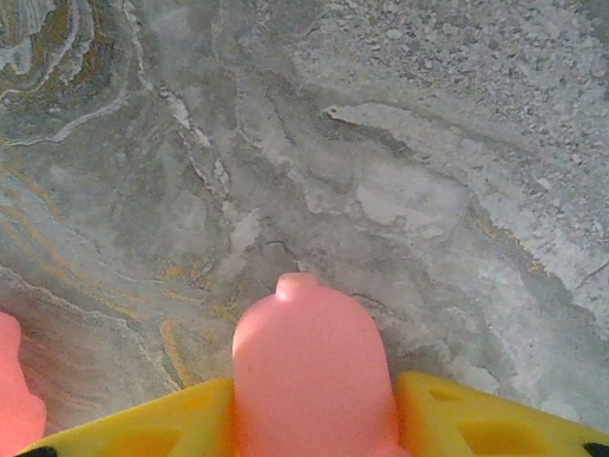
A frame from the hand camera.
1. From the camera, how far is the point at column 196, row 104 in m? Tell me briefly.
0.107 metres or so.
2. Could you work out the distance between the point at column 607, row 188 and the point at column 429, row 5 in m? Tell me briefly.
Roughly 0.059 metres.
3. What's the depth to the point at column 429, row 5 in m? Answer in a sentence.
It's roughly 0.106 metres from the lens.
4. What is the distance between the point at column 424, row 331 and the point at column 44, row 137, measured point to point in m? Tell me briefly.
About 0.098 metres, straight-line.
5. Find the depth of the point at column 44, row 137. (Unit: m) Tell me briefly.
Roughly 0.108 metres.
